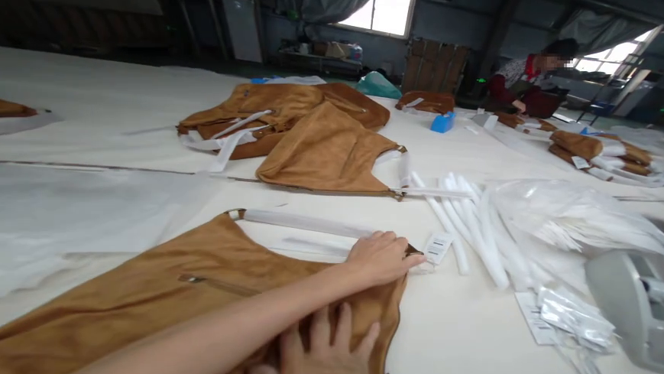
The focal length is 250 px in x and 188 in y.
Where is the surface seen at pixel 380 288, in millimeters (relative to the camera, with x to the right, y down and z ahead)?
(75, 207, 382)

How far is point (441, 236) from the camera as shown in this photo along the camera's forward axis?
0.482 meters

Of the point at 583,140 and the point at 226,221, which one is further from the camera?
the point at 583,140

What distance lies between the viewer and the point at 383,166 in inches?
30.58

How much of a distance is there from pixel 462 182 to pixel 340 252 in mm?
403

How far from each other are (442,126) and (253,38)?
568.3cm

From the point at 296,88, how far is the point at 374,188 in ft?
1.933

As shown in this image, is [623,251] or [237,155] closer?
[623,251]

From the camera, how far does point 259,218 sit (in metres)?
0.564

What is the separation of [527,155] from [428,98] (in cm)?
92.6

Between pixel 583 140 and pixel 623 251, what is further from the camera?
pixel 583 140

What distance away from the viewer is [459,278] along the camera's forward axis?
40.3 cm

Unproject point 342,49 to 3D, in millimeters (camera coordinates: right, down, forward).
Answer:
(214, -3795, 5160)

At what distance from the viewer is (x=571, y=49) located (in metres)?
1.061

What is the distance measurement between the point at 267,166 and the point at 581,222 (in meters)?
0.700

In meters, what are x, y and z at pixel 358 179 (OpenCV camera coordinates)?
(0.069, -0.027, 0.644)

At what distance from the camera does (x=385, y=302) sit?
360mm

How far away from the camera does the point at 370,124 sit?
1018 mm

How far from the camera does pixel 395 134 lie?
1.018 metres

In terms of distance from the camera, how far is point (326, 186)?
60.8 cm

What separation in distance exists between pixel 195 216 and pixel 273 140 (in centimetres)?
33.0
